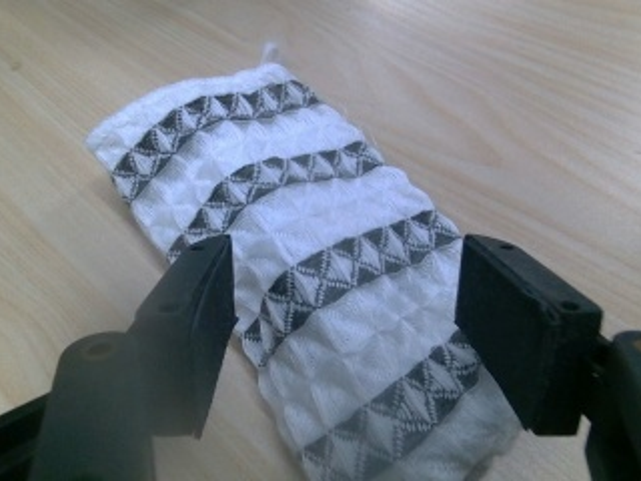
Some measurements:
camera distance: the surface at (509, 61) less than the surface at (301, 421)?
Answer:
No
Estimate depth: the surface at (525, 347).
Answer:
7.0 cm
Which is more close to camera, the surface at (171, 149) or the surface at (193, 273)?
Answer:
The surface at (193, 273)
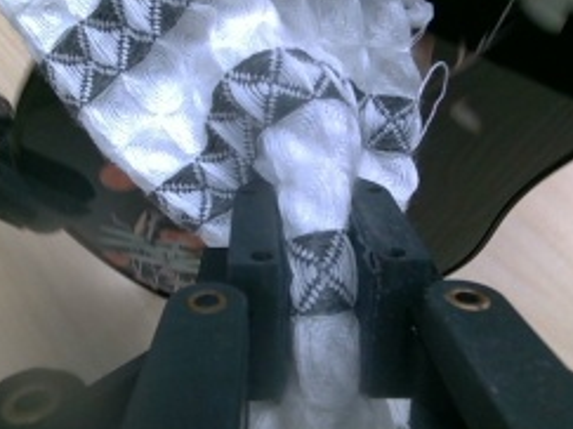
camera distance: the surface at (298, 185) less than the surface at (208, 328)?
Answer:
No
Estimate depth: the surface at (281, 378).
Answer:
7.9 cm
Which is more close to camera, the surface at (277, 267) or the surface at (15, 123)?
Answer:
The surface at (277, 267)
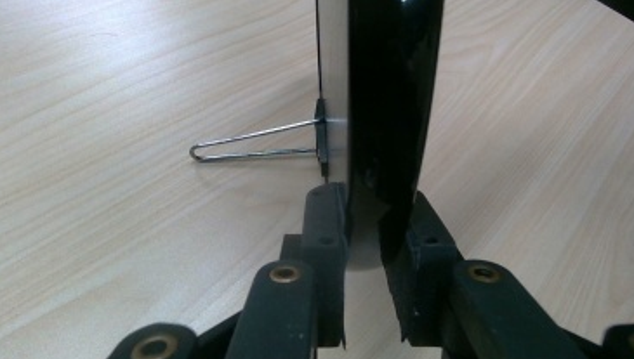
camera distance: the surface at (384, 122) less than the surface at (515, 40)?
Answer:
Yes
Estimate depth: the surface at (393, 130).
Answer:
6.5 cm
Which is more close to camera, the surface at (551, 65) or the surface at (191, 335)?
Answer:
The surface at (191, 335)
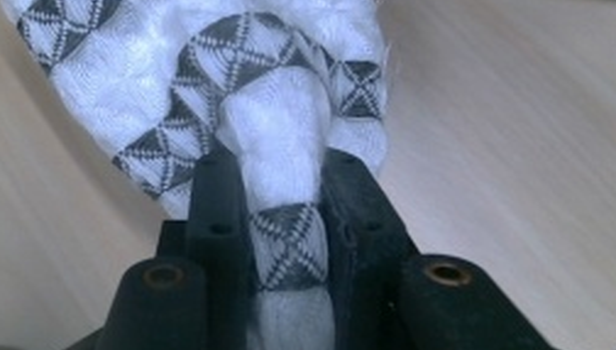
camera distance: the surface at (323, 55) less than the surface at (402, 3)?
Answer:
Yes
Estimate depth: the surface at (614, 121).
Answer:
15.0 cm
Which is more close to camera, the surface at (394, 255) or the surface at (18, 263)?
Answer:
The surface at (394, 255)
